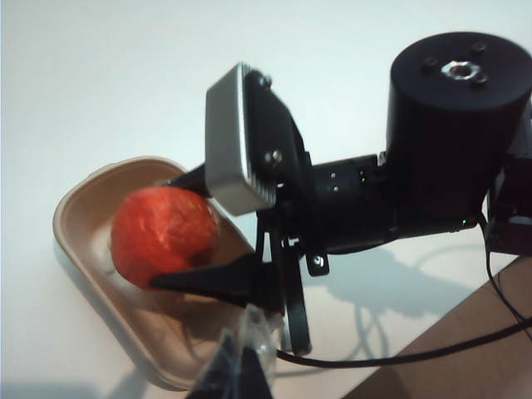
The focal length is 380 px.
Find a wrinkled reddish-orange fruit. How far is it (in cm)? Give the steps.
Location: (165, 229)
Edge pixels: (112, 253), (210, 210)
Size in the image = sqrt((210 - 112)^2 + (253 - 210)^2) = 107 px
Physical size ≈ 7.4 cm
Depth = focal length * physical size / size in the image = 380 * 7.4 / 107 = 26.3 cm
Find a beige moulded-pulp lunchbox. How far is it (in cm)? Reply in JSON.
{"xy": [172, 328], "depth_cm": 31.0}
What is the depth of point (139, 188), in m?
0.340
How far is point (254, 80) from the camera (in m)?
0.173
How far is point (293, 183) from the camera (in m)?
0.191
